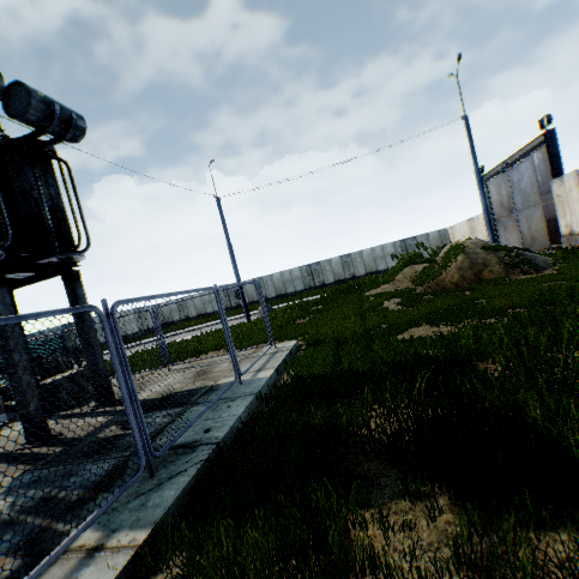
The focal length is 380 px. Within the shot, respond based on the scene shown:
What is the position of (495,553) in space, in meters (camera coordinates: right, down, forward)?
(1.26, 1.63, 2.36)

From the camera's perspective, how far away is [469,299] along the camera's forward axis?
1225cm

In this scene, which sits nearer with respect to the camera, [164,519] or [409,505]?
[409,505]

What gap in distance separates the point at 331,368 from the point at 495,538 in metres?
4.90

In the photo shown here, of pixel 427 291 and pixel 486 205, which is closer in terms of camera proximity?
pixel 427 291

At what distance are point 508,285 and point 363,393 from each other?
989 cm

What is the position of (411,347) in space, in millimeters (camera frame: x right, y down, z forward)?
(2423, 1204, 7868)

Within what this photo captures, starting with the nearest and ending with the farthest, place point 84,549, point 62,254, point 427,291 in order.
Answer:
point 84,549, point 62,254, point 427,291

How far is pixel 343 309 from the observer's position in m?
14.9

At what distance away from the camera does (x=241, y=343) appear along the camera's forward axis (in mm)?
13480

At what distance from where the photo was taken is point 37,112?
8323mm

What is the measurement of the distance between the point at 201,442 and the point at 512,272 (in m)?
14.5

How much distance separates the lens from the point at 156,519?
3421 mm

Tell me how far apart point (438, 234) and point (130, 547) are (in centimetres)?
4549

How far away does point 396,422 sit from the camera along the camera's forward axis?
4.41 metres

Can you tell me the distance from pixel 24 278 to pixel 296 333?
8.30m

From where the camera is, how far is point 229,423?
18.7 ft

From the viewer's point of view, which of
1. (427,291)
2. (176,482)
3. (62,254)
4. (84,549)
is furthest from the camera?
(427,291)

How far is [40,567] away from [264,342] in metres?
10.7

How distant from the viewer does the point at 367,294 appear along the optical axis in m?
16.8

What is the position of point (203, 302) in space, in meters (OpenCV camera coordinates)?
(-11.41, 1.97, 49.22)

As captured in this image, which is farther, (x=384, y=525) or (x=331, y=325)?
(x=331, y=325)

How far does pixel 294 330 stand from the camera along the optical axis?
1390 cm
